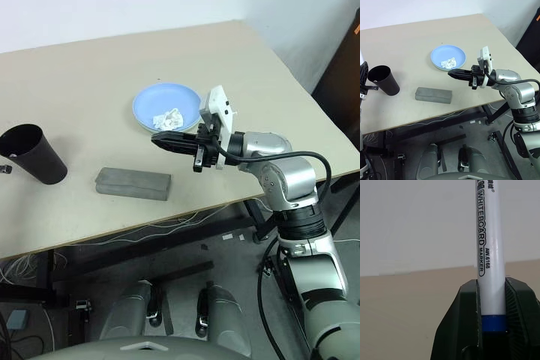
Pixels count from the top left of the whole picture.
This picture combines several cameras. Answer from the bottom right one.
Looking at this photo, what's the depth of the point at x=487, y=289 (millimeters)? 86 millimeters.
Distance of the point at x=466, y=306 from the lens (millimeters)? 68 millimeters.
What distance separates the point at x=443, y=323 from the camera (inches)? 2.7 inches.
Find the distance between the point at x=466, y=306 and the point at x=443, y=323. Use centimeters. 1.0 centimeters.
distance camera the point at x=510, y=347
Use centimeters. 7.0 centimeters.
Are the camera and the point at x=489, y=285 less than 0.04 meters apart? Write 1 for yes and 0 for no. 0
